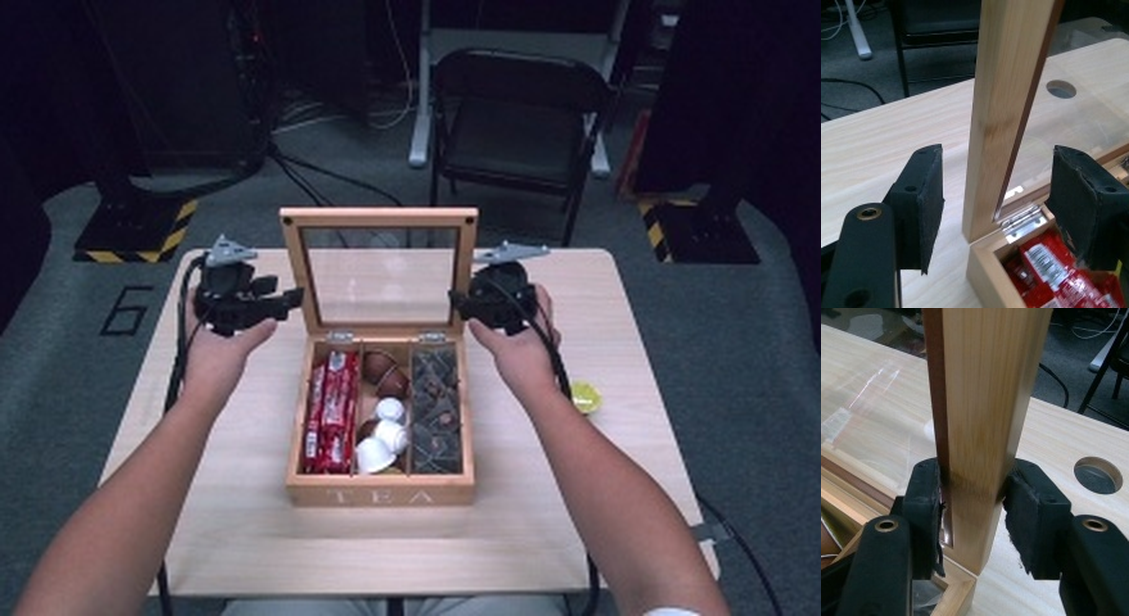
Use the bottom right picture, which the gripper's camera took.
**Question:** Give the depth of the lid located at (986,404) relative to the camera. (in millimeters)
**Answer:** 69 mm or so.

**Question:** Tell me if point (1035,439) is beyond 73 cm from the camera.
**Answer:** no

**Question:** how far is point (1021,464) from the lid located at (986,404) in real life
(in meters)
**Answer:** Roughly 0.037 m.

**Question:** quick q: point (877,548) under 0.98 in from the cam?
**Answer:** no

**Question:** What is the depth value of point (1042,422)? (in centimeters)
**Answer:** I'd estimate 36.1 cm.

